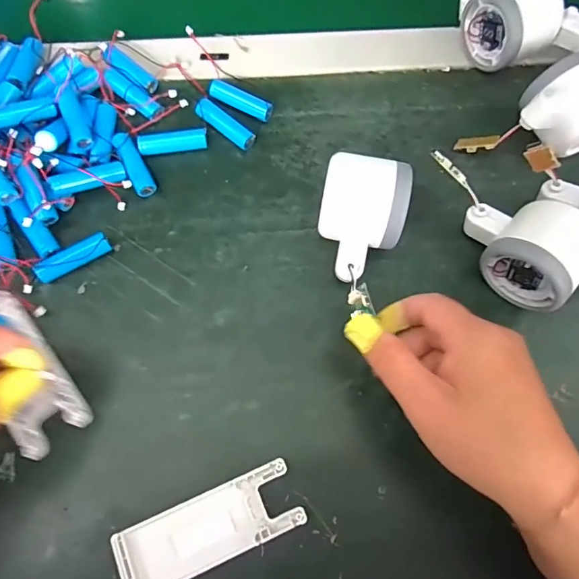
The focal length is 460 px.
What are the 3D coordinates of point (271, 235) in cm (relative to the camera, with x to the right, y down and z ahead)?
(-1.3, -4.0, 34.2)

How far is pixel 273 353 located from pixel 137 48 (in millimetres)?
274

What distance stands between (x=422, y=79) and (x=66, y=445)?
1.262 ft

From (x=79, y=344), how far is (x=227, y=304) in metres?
0.102

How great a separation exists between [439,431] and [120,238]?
24.9cm

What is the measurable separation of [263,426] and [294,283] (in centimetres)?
10.0

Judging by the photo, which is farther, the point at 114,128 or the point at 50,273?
the point at 114,128

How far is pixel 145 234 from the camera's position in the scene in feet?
1.120

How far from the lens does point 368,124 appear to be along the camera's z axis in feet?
1.223

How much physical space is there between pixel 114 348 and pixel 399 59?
32.6 centimetres

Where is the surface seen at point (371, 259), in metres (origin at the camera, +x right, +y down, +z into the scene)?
(0.060, -0.022, 0.338)

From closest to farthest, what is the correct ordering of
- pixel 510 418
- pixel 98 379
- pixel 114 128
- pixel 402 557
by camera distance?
pixel 510 418 < pixel 402 557 < pixel 98 379 < pixel 114 128

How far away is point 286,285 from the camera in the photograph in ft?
1.084

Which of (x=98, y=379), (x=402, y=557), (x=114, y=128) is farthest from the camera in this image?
(x=114, y=128)

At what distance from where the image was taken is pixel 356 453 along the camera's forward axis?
294mm

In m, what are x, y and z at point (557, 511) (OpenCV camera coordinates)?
(0.115, 0.096, 0.196)

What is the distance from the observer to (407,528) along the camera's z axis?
0.932ft

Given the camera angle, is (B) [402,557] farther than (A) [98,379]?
No

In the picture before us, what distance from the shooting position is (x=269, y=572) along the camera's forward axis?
273mm

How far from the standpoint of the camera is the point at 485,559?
278mm

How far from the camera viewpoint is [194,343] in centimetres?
31.6

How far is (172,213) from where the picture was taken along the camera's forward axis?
347mm

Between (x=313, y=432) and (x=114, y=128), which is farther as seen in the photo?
(x=114, y=128)
